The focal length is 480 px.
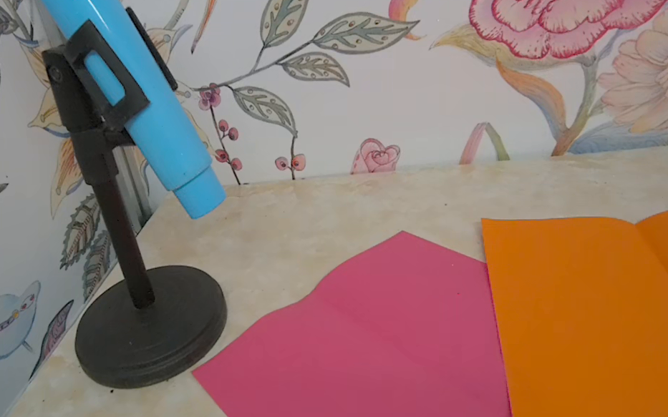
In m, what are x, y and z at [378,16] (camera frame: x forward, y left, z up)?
(0.453, -0.035, 0.159)

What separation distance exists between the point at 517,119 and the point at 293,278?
0.26 meters

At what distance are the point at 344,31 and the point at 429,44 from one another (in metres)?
0.08

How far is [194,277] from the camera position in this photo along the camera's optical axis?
360mm

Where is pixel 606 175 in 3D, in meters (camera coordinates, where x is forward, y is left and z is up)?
(0.453, -0.222, 0.024)

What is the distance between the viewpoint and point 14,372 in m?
0.35

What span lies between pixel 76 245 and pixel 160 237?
0.09 m

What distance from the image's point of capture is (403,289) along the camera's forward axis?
0.35 metres

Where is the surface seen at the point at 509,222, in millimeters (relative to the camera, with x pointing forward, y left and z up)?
(401, -130, -12)

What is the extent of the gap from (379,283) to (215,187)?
0.15 m

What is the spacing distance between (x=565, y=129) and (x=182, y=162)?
37.6 cm

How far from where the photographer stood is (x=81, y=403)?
0.918 feet

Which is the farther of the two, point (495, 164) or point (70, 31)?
point (495, 164)

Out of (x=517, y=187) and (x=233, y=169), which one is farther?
(x=233, y=169)

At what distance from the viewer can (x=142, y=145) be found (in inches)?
9.73

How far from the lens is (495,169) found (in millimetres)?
488

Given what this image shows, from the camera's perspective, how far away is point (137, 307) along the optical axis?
0.32m

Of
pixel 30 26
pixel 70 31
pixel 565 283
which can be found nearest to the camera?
pixel 70 31

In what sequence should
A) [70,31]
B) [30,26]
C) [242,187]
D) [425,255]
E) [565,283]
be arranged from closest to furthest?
[70,31] → [565,283] → [425,255] → [30,26] → [242,187]

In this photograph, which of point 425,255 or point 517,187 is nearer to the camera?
point 425,255

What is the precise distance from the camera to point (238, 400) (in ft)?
0.90

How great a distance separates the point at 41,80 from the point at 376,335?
38.1cm

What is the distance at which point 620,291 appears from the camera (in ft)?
1.07
